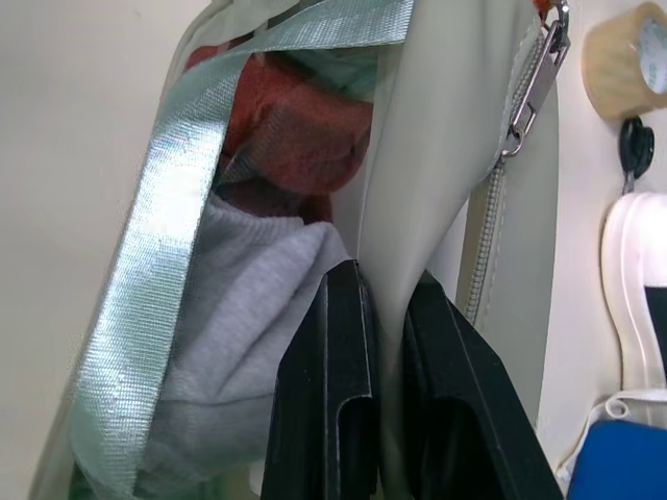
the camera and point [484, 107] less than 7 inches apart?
Yes.

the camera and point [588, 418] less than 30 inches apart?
Yes.

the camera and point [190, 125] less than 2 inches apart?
No.

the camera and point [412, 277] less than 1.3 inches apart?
No.

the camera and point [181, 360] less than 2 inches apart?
No.

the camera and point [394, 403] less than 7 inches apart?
Yes.

